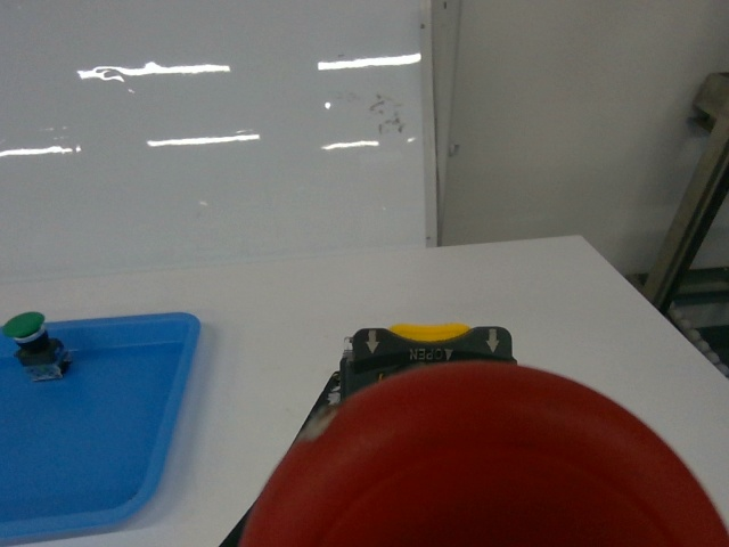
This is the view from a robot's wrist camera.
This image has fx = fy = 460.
### When you look at this photo, can you tell me which of the two, the red button near (491, 467) or the spot at pixel (361, 303), is positioned farther away from the camera that took it?
spot at pixel (361, 303)

### how far is the spot at pixel (710, 166) from the red button near (491, 467) in real life
Use centimeters. Digits only.
110.7

### Next, the distance between the spot at pixel (170, 367) and the spot at pixel (137, 425). Use centimeters. Digits only.
8.1

### Kindly provide the distance between the spot at pixel (474, 364) and the spot at pixel (426, 233). Use centimeters. Digits only.
67.4

### is the spot at pixel (426, 233) closer than 190 cm to the camera
Yes or no?
Yes.

### camera to the spot at pixel (710, 166) distance pls
Use centimeters. Digits only.
92.9

